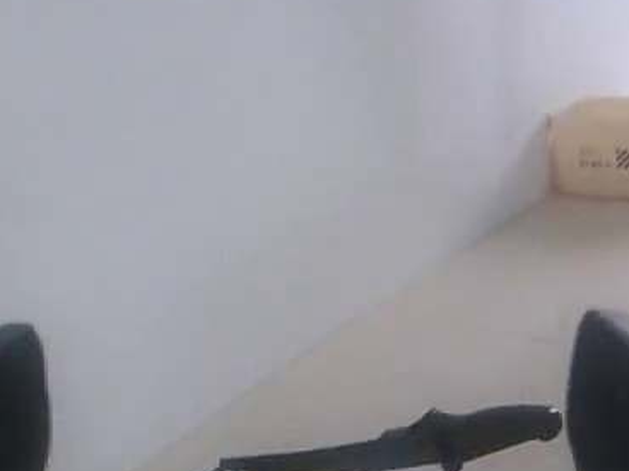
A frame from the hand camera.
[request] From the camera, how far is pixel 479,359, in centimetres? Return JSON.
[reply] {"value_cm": 96.0}
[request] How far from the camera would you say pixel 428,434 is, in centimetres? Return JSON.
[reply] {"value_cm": 60.6}
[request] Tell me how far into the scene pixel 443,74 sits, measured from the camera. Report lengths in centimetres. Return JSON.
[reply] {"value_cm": 114.7}
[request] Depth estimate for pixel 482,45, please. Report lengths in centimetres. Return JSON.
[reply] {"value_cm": 121.3}
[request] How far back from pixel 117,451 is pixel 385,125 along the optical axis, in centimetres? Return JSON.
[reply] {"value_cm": 23.7}
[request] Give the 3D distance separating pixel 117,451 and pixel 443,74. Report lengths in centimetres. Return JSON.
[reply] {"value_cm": 65.0}
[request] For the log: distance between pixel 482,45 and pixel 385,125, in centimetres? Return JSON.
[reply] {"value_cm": 25.3}
